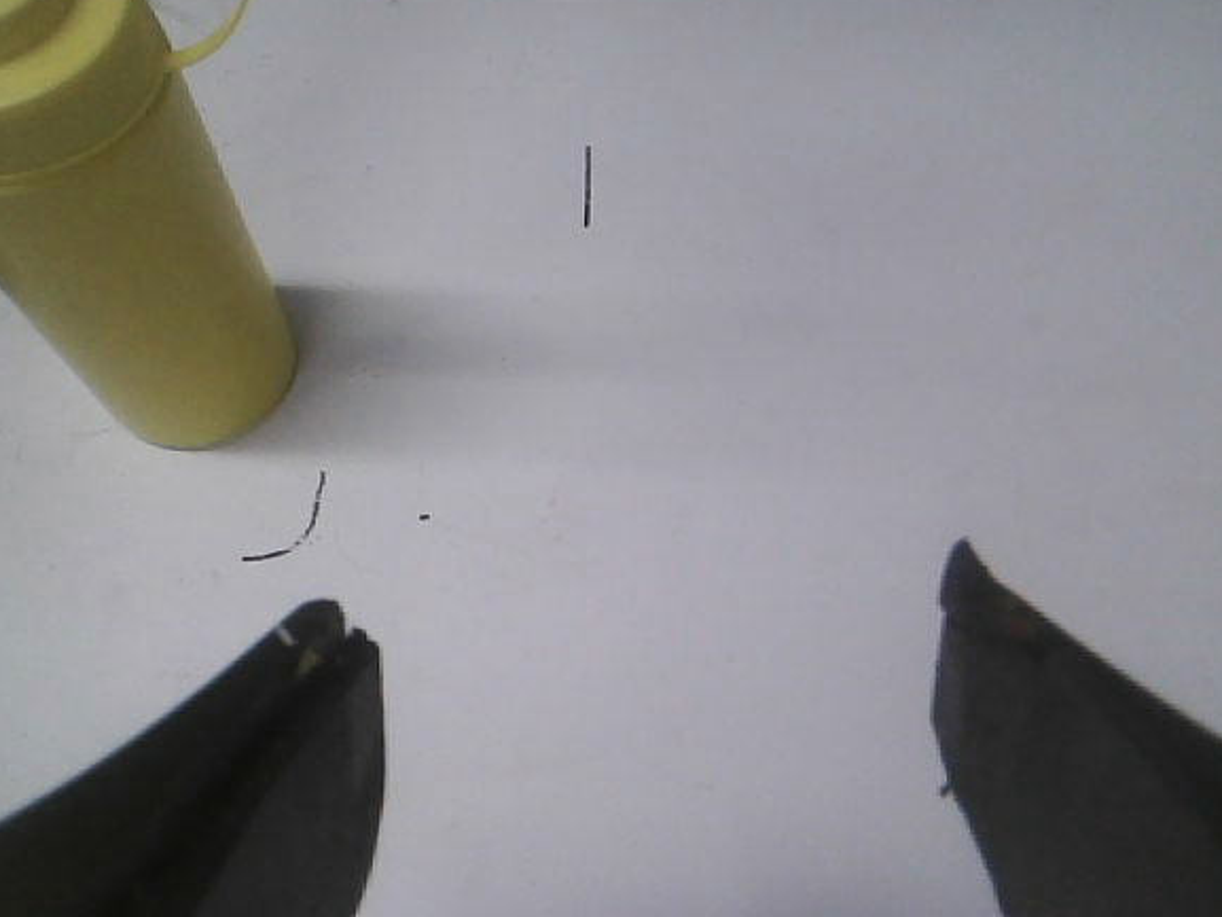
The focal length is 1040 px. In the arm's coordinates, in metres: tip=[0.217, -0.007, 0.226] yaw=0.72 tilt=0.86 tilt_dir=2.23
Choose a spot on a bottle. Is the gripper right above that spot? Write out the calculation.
Bottle: at (98, 208)
Going straight down, the gripper lands at: (607, 846)
Offset right in the image: about -0.115 m
Offset up in the image: about 0.117 m
Image right, in the arm's axes = (cos(yaw), sin(yaw)) = (cos(0.72), sin(0.72)) = (0.752, 0.659)
Image up, in the arm's axes = (-sin(yaw), cos(yaw)) = (-0.659, 0.752)
Move = offset right * image right + offset up * image up = -0.115 * (0.752, 0.659) + 0.117 * (-0.659, 0.752) = (-0.164, 0.012) m
New position = tip + move = (0.217, -0.007) + (-0.164, 0.012) = (0.053, 0.005) m
Distance to move = sqrt((-0.164)^2 + 0.012^2) = 0.164 m
Lined up (within 0.02 m)? 0.164 >= 0.02, so no
